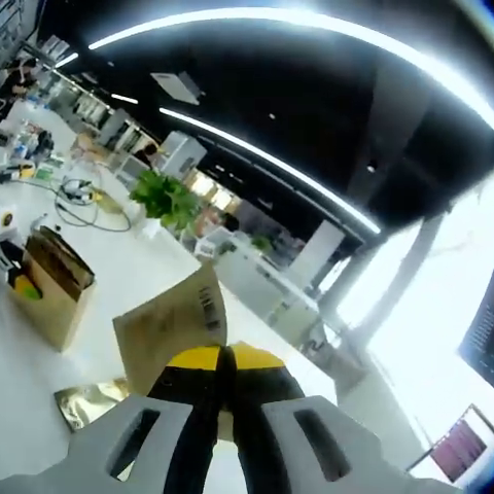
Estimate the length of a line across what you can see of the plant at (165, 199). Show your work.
Actual size ~ 20.2 cm
Endpoints: (156, 218), (176, 179)
Apparent size = sqrt((176 - 156)**2 + (218 - 179)**2) = 44 px
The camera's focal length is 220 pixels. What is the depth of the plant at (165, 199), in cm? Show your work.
Depth = focal length * actual size / apparent size = 220 * 20.2 / 44 = 101.0 cm
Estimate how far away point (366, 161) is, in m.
2.37
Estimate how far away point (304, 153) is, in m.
3.42
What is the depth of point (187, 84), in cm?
313.6
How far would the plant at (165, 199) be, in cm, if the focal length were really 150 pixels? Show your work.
Depth = focal length * actual size / apparent size = 150 * 20.2 / 44 = 68.9 cm
